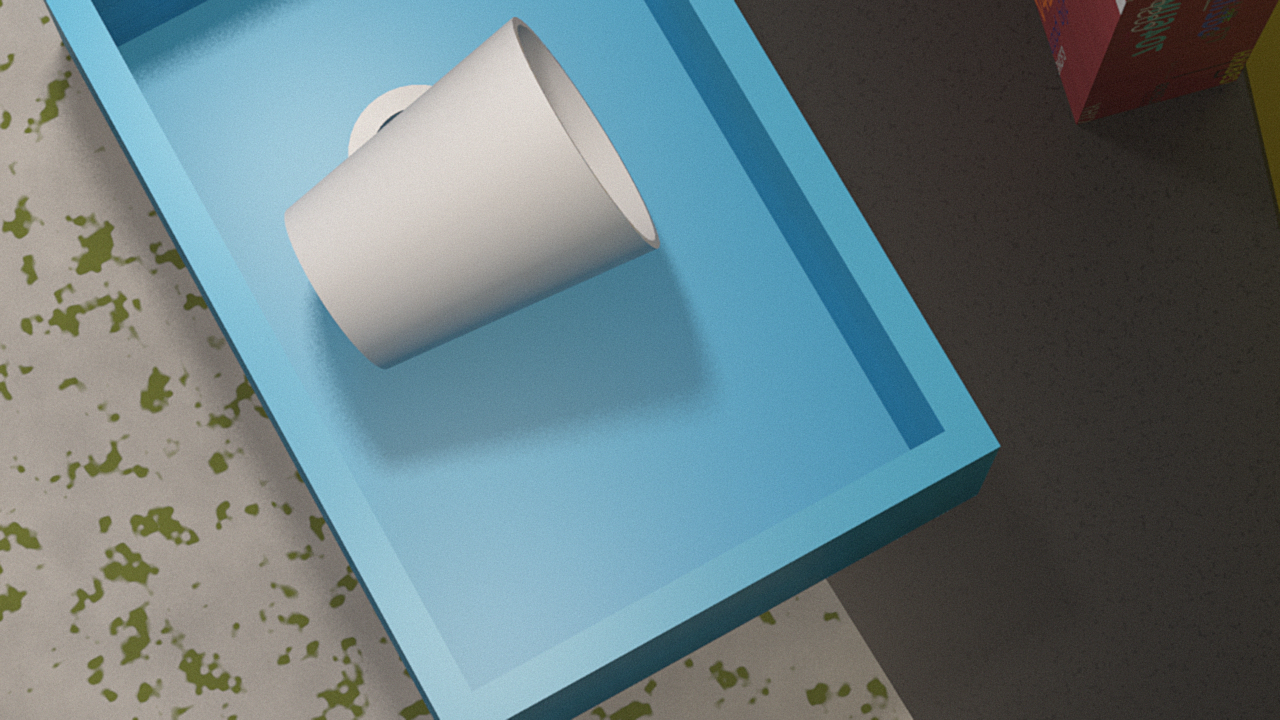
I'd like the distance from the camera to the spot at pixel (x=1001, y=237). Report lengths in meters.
1.23
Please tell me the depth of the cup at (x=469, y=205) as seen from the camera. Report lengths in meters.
1.13
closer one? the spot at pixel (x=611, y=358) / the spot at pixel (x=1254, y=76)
spot at pixel (x=611, y=358)
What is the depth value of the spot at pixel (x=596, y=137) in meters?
1.20
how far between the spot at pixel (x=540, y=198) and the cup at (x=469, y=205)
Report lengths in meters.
0.02
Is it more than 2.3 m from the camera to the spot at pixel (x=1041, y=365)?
No.
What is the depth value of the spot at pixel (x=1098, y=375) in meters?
1.21
